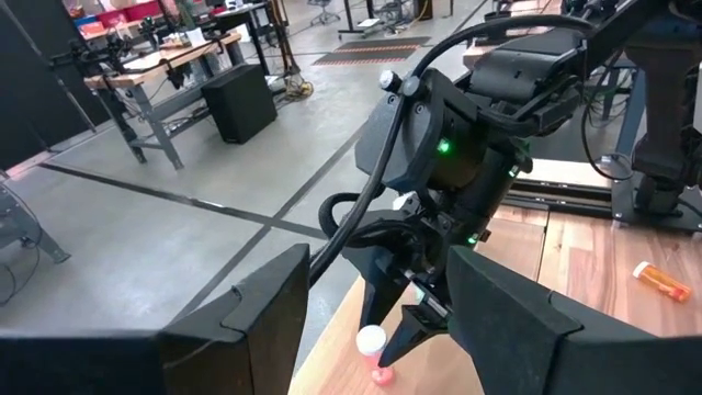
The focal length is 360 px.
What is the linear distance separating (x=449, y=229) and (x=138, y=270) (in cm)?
232.9

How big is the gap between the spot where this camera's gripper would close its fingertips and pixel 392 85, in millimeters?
139

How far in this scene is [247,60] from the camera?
4.001 metres

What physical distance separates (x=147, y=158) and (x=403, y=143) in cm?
383.1

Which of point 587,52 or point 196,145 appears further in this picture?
point 196,145

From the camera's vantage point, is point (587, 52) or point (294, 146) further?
point (294, 146)

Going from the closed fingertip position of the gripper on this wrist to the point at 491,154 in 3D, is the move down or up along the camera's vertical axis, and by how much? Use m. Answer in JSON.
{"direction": "up", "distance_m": 0.051}

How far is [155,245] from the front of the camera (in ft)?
7.492

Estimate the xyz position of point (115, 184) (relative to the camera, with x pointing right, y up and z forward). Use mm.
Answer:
(-2109, 138, 3128)

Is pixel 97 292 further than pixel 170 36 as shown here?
No

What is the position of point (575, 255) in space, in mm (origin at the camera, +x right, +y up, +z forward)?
(370, -91, 588)

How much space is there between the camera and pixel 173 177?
301.7cm

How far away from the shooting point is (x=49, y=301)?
2.037 m

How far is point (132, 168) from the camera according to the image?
10.877 ft

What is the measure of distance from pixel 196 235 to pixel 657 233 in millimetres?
2290

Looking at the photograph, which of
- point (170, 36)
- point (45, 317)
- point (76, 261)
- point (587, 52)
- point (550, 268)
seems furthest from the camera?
point (170, 36)

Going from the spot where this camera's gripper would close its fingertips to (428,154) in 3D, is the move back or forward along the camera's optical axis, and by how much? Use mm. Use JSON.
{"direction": "forward", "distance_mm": 97}

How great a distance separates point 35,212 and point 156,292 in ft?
6.332

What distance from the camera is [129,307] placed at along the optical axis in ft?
6.164

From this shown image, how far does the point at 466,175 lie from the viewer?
0.800 ft

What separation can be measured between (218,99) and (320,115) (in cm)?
94.5

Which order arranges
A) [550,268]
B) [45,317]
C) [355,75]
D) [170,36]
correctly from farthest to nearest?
[355,75], [170,36], [45,317], [550,268]

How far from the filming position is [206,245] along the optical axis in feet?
7.177

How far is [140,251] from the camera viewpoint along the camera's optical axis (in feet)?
7.400

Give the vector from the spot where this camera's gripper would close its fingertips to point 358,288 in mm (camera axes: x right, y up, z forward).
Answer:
(-4, -88, 327)

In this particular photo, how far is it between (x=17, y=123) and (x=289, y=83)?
281.7 centimetres

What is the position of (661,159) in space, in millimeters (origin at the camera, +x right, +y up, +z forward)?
(473, 62, 538)
